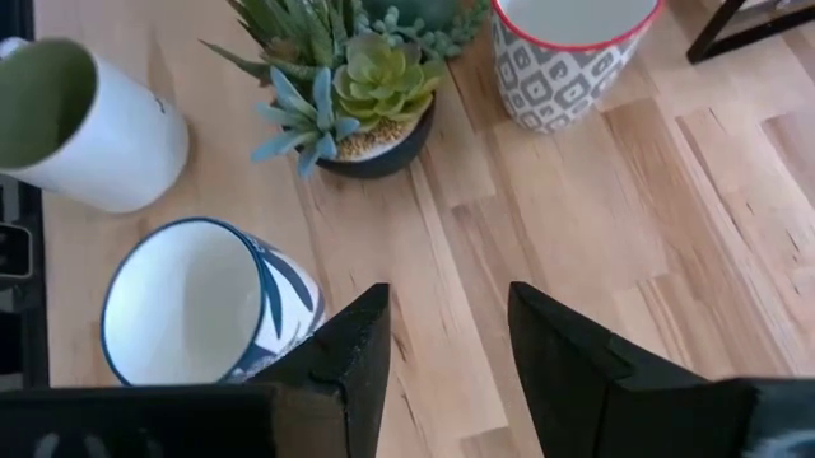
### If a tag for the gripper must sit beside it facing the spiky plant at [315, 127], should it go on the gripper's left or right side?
Left

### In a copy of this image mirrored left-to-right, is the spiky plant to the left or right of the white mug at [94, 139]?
Left

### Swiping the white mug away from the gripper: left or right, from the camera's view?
Left

